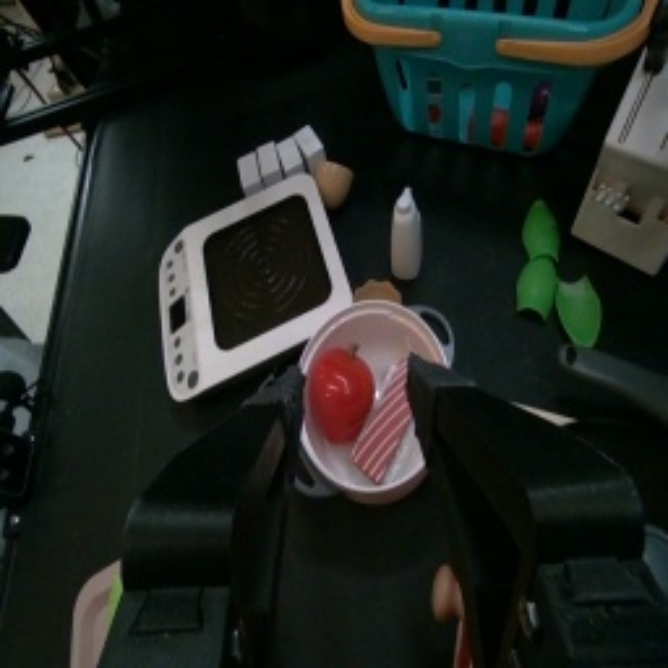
[INFO] measured depth of the white bowl seen at (x=418, y=335): 12.4 in
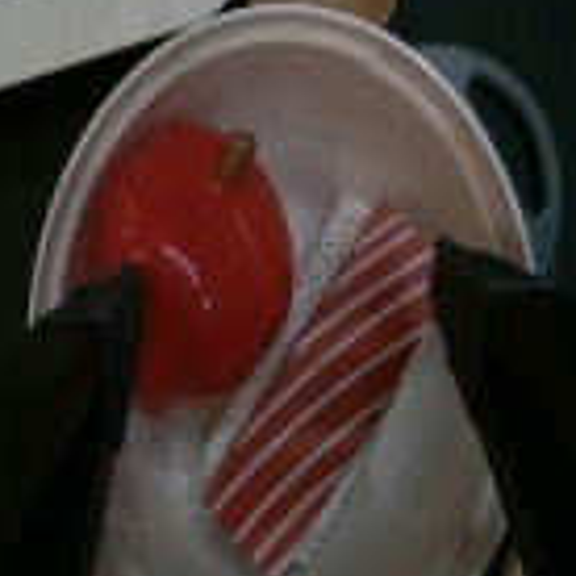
[INFO] measured depth of the apple seen at (x=181, y=252): 5.9 in
